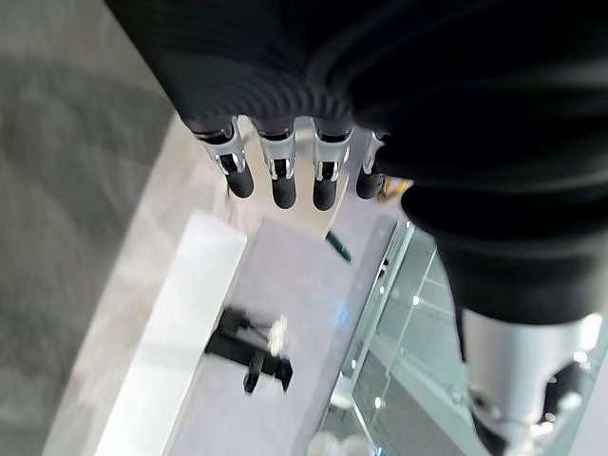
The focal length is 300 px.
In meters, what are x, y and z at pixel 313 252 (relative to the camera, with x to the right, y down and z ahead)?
(0.005, 0.015, 0.665)

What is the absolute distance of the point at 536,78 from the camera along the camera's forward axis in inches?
1.64

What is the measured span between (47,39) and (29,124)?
0.06 m

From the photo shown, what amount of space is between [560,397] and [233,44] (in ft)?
0.45

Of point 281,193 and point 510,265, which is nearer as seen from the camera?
point 510,265

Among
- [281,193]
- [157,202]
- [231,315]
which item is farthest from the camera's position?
[231,315]

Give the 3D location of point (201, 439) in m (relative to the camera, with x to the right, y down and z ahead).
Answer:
(-0.244, 0.434, 0.657)

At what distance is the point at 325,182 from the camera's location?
15.5 centimetres

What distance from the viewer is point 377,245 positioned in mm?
683

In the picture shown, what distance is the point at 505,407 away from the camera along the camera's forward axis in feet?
0.32

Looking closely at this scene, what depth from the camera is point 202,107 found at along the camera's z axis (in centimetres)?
8.3

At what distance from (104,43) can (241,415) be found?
704 millimetres

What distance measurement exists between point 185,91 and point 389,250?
64.4 cm

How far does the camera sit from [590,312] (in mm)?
65

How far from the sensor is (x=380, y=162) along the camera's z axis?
2.74 inches

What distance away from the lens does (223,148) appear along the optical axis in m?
0.12

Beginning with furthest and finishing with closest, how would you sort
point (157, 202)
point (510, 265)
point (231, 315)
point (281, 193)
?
1. point (231, 315)
2. point (157, 202)
3. point (281, 193)
4. point (510, 265)

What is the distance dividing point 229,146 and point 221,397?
2.224 feet

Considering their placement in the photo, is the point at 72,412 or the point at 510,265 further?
the point at 72,412

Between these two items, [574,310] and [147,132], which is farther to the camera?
[147,132]

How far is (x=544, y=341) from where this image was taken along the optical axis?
0.246 ft

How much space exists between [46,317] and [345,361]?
0.59 metres

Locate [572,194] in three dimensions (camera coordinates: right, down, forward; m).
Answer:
(0.046, -0.009, 0.051)
